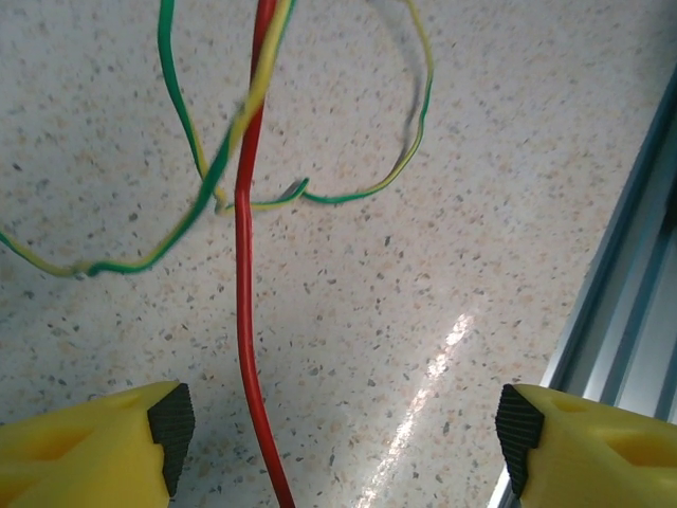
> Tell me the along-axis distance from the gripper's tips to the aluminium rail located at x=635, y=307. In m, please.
0.117 m
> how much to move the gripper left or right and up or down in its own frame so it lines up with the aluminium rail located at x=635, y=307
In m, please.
right 0.156 m / down 0.052 m
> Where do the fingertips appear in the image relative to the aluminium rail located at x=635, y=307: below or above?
below
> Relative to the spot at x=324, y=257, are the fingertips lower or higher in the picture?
lower
